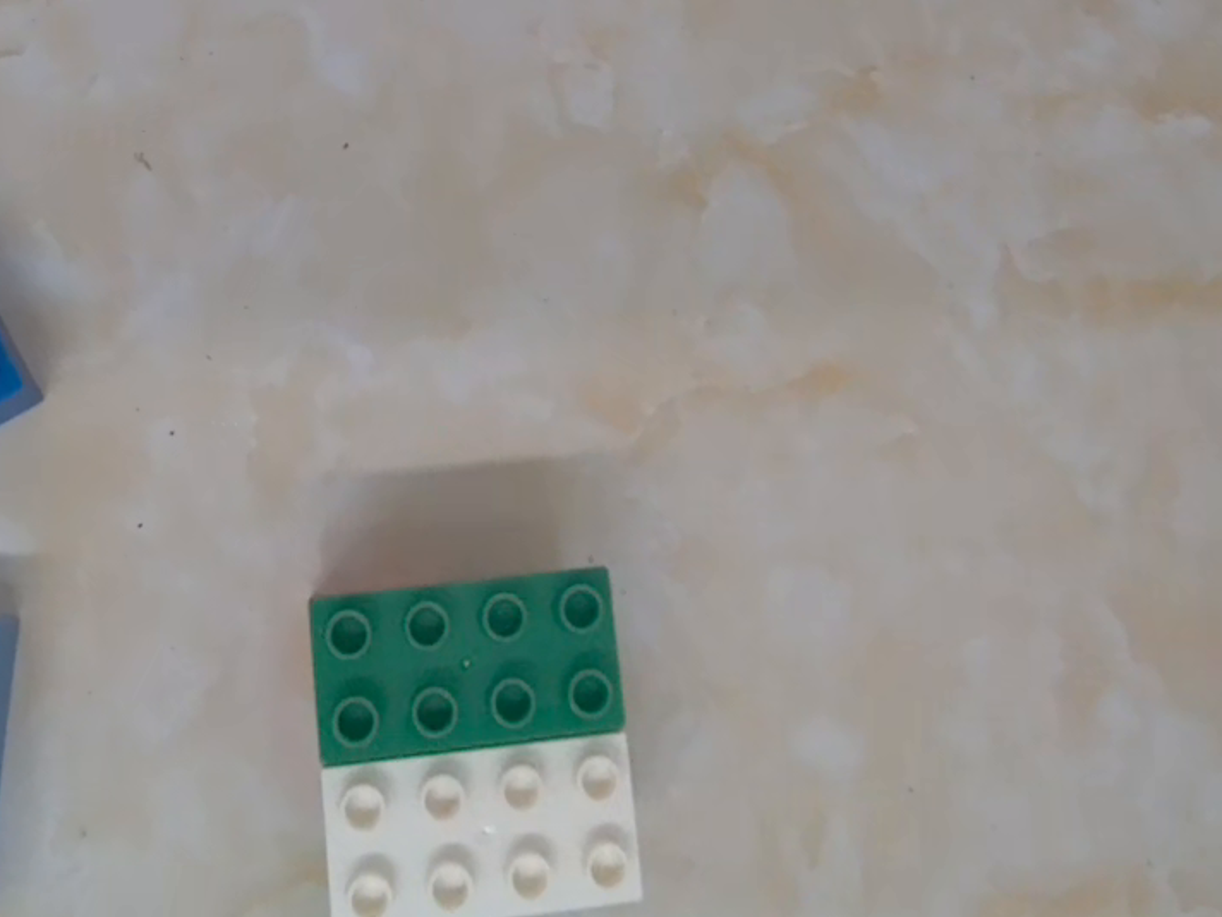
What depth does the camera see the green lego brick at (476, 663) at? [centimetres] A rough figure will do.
24 cm.
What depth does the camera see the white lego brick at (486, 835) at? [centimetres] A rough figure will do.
24 cm.
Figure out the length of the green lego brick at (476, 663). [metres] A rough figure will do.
0.06 m.
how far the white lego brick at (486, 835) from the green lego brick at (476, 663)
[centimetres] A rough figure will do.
3 cm.
